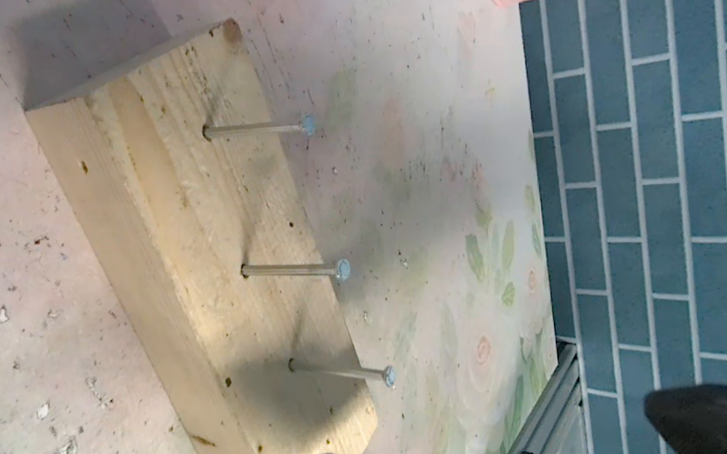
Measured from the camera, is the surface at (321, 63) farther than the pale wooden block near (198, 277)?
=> yes
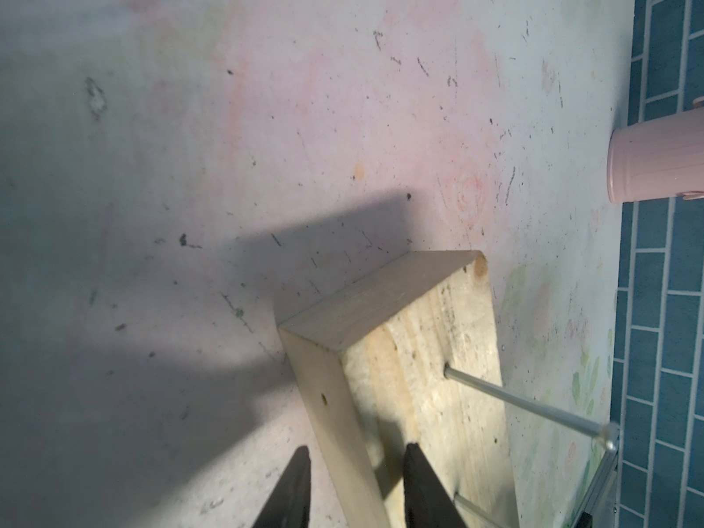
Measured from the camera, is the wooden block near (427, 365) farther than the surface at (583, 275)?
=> no
